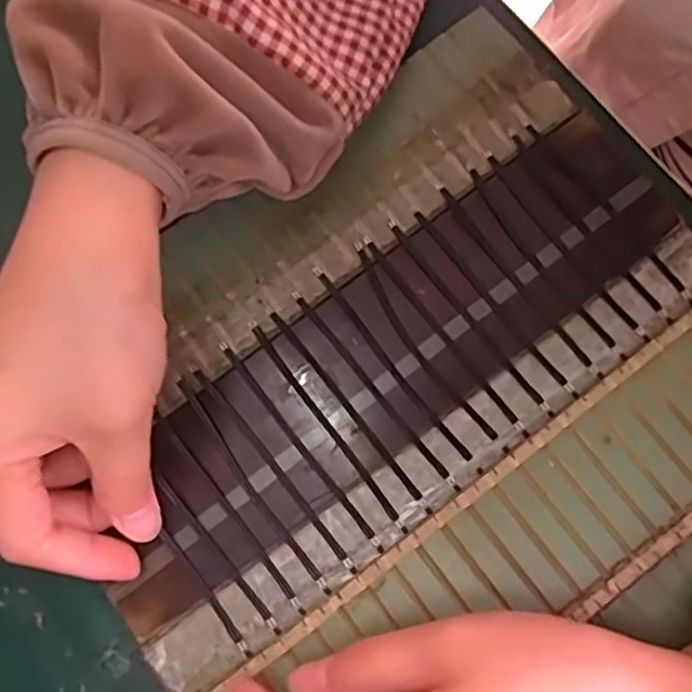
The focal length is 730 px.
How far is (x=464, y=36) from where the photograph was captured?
319 mm

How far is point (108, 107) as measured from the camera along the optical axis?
229mm

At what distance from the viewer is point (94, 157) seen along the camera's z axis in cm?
23.7

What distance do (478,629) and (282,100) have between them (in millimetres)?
189

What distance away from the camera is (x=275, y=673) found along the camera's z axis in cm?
26.0

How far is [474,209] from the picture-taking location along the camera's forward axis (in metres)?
0.30

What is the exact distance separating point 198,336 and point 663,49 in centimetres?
21.6

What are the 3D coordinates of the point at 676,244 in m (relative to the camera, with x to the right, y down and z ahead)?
(0.135, -0.041, 0.285)

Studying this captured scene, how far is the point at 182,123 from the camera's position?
0.24 meters

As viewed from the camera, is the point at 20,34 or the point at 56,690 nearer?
the point at 20,34

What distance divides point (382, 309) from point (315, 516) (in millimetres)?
86

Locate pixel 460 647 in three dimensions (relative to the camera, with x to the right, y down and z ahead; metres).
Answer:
(0.035, 0.092, 0.217)

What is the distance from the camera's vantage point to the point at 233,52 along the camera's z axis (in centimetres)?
24.9

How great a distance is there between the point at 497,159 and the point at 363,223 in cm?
6.3

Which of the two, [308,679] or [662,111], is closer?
[308,679]

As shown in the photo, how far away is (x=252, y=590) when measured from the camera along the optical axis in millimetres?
275

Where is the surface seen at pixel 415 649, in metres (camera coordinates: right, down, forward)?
(0.022, 0.095, 0.222)

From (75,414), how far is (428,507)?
12.9cm

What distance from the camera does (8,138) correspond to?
0.36 meters

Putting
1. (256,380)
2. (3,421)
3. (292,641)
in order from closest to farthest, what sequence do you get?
(3,421), (292,641), (256,380)

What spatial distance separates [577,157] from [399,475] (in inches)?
6.00

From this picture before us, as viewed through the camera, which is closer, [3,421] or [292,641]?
[3,421]

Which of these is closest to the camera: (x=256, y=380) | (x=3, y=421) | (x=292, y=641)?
(x=3, y=421)
